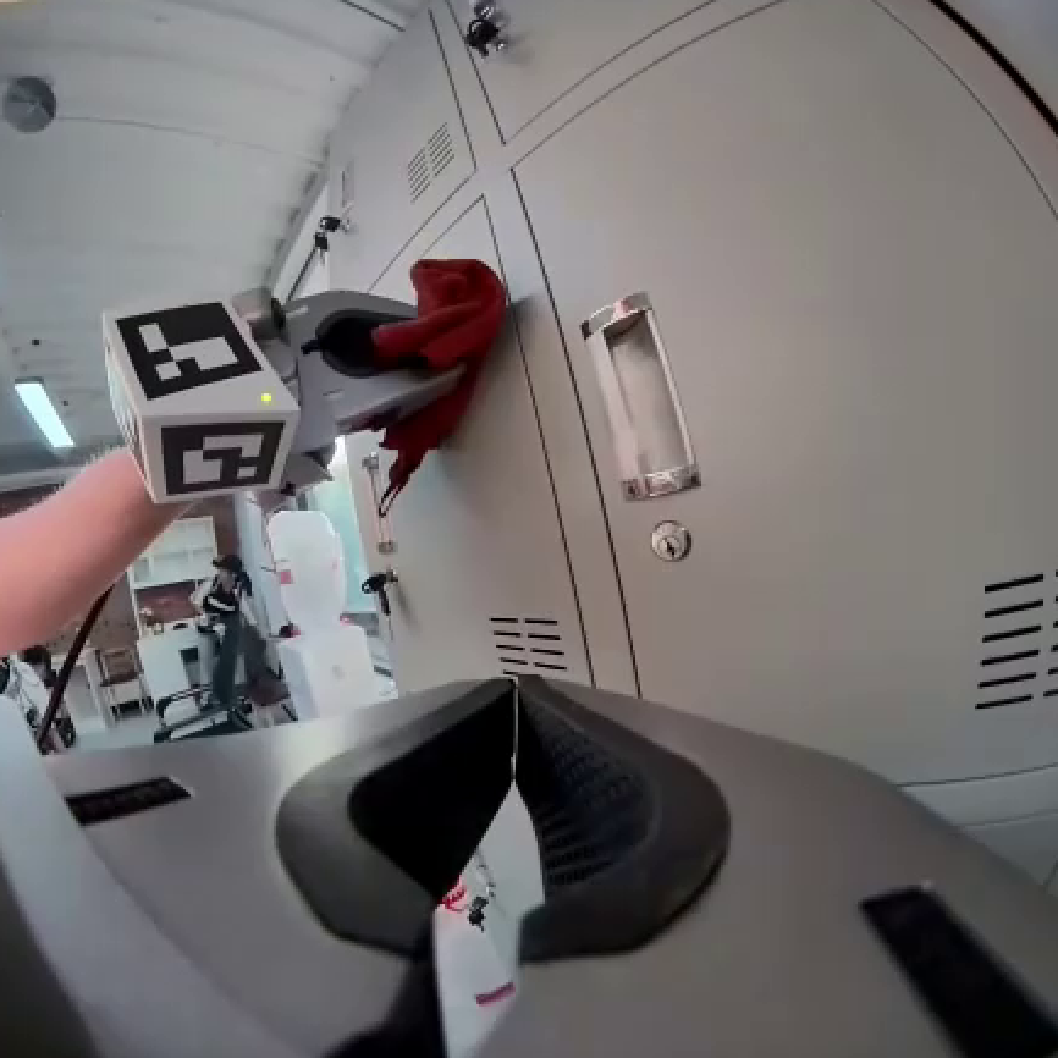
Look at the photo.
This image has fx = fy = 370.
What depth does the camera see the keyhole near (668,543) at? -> 18.1 cm
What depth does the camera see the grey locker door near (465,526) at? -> 28.5 cm
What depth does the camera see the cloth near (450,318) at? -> 19.8 cm
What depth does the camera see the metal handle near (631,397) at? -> 18.6 cm
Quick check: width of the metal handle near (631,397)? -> 3.8 cm
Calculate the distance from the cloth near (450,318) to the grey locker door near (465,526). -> 15.3 cm
